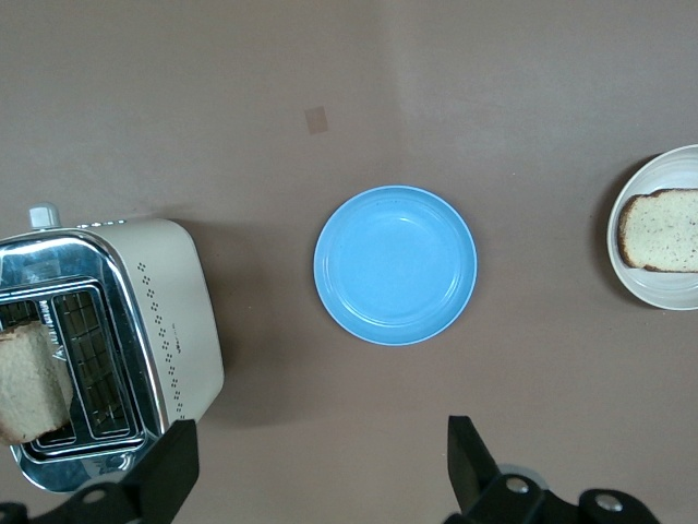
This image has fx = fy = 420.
Suppose a toy car drives from the toaster straight to the photo's left side. Does it have to cross the middle of the photo?
No.
To keep clear of the toaster, should the operator jog the gripper to the right or left, as seen in the camera image?
Right.
